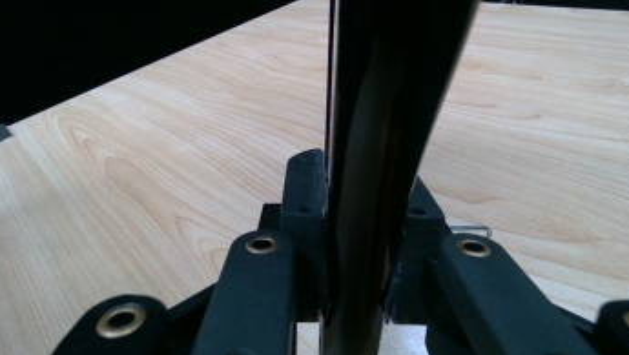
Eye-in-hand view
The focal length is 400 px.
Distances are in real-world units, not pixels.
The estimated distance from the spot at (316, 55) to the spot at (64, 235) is 12 inches.
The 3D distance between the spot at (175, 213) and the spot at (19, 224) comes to 5 inches.
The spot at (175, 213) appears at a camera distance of 10 inches.
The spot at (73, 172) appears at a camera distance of 13 inches.
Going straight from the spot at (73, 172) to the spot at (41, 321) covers 6 inches.
